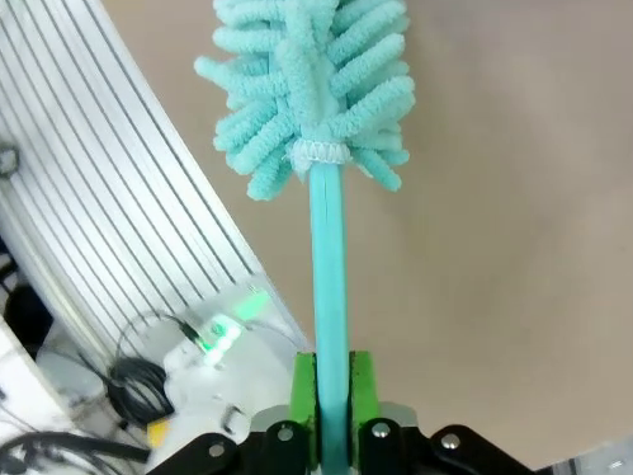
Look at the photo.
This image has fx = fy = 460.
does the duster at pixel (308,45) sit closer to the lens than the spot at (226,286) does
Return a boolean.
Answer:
true
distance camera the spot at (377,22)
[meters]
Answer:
0.115 meters
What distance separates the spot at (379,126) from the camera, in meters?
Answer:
0.125 meters
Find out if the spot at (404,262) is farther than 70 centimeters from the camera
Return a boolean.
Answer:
false
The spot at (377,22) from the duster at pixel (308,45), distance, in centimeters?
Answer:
2.0 centimeters
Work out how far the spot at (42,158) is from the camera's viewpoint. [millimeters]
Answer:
503 millimeters
